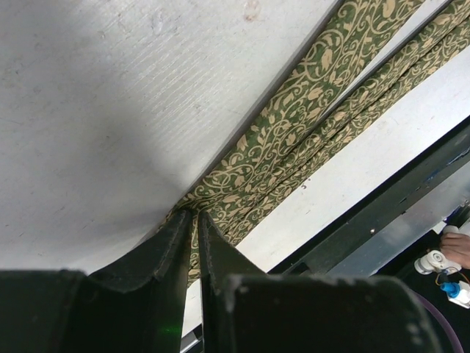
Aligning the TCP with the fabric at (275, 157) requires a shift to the right.
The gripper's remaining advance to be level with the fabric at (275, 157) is 0.023 m.
